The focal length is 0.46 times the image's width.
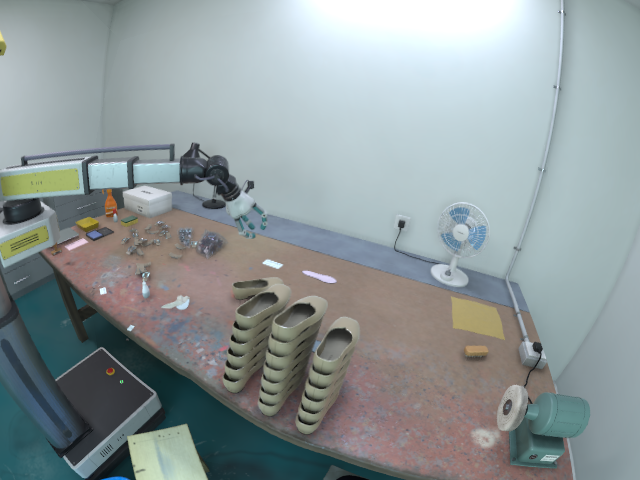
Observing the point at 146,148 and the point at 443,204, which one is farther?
the point at 443,204

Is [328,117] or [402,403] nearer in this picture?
[402,403]

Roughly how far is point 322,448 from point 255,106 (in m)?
1.766

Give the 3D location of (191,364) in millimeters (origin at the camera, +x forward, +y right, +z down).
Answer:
(735, -366, 355)

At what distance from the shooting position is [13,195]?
52.5 cm

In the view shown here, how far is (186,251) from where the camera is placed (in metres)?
1.317

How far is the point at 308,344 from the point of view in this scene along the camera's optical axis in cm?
68.6

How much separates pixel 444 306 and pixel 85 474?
1706mm

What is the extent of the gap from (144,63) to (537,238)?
312.6cm

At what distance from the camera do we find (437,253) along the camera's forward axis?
1568 millimetres

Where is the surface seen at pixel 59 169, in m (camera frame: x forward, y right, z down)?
(0.568, -0.712, -0.193)

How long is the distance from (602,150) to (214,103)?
2.387 metres

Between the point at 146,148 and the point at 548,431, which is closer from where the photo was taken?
the point at 548,431

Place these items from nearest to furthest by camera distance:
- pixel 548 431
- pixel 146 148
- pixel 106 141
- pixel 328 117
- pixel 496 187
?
pixel 548 431, pixel 146 148, pixel 496 187, pixel 328 117, pixel 106 141

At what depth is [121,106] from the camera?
2147 mm

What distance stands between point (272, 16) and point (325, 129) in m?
0.822

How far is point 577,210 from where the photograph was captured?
1160 mm

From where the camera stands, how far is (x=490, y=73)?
1.134 meters

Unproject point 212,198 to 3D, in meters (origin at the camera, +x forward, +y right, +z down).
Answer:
(1.912, -0.734, -0.284)

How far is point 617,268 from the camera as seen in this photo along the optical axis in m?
1.118

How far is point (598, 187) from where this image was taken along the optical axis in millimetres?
1065

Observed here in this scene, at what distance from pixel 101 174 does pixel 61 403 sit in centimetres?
86.3

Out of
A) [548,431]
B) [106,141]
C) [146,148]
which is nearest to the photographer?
[548,431]
